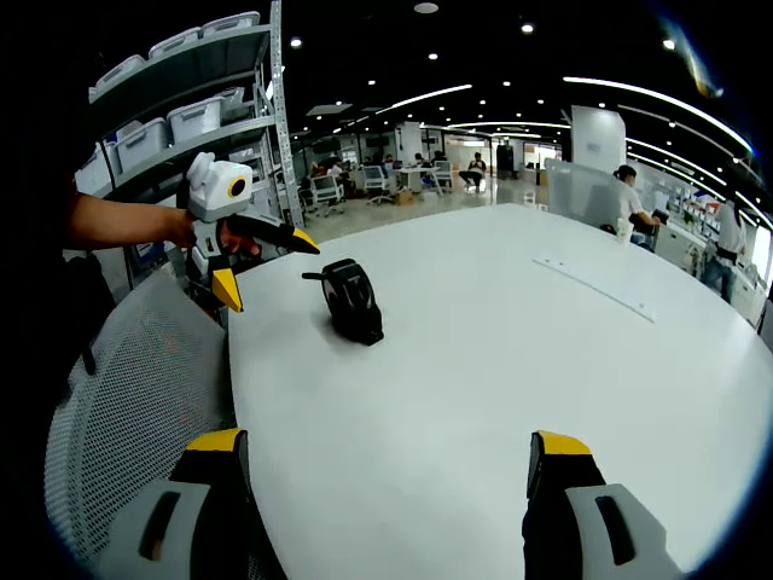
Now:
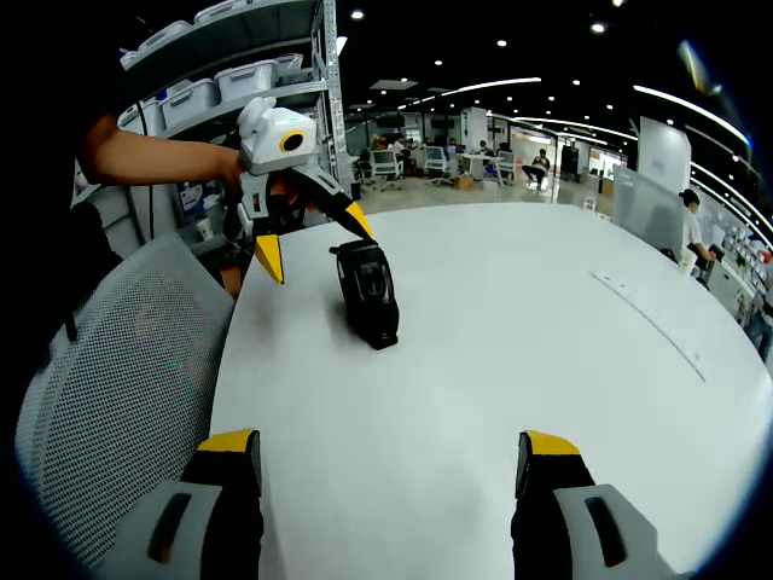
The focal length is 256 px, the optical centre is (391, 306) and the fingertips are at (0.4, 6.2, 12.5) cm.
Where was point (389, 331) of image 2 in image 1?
[376, 328]
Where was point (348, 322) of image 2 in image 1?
[336, 329]
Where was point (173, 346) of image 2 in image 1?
[180, 370]
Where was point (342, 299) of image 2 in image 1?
[326, 312]
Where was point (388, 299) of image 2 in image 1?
[370, 304]
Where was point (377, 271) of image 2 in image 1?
[362, 281]
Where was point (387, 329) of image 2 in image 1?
[374, 327]
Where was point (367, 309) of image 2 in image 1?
[356, 314]
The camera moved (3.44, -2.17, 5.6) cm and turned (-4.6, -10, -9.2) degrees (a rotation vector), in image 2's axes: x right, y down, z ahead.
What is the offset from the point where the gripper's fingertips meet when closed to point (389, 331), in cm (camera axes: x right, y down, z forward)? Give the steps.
Match in image 1: (376, 328)
Lens distortion: small
Without the rotation = (376, 328) rotated by (4.6, 10, 9.2) degrees = (419, 308)
Disparity in x = 419 - 389 = 30 px
Pixels from centre = 419 - 391 = 28 px
Depth = (focal length * move right - pixels from centre * move ahead) / disparity = (256 * 3.44 - 28 * 5.6) / 30 = (880.64 - 156.8) / 30 = 723.84 / 30 = 24.1 cm
Right of the camera = (x - centre x) * depth / focal length = (389 - 391) * 24.1 / 256 = -0.2 cm
Down from the camera = (y - centre y) * depth / focal length = (331 - 306) * 24.1 / 256 = 2.4 cm
Offset = (right, down, depth) - fingertips = (-0.2, 2.4, 24.1) - (0.4, 6.2, 12.5) = (-0.6, -3.8, 11.6) cm
Is that point where the fingertips would close? no
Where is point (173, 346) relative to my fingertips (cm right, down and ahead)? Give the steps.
Match in image 1: (180, 370)
Lens distortion: too large to triangulate
Estimated depth ≈ 20.6 cm
Right of the camera ≈ -24.3 cm
Down from the camera ≈ 4.4 cm
Offset = (right, down, depth) - fingertips = (-24.3, 4.4, 20.6) - (0.4, 6.2, 12.5) = (-24.7, -1.8, 8.1) cm
Is that point where the fingertips would close? no
